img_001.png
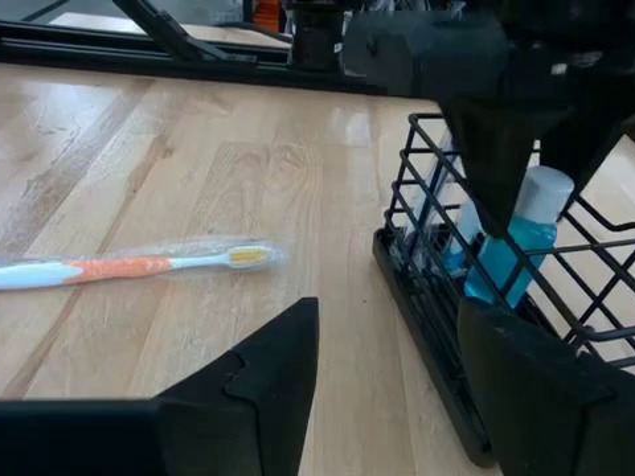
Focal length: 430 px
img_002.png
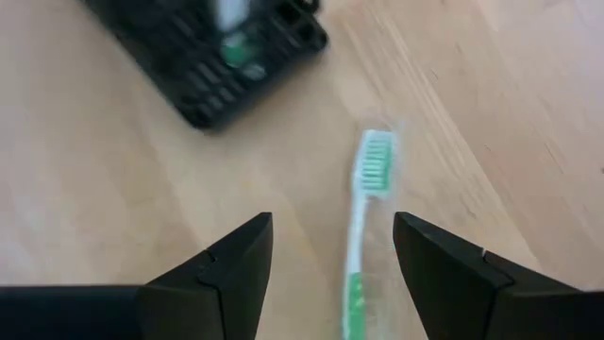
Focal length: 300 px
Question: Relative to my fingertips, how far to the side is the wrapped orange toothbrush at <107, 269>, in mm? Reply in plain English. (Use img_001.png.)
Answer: Close to 156 millimeters left.

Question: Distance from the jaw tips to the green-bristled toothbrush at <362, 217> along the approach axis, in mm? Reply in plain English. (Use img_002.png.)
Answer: I'd say 31 millimeters.

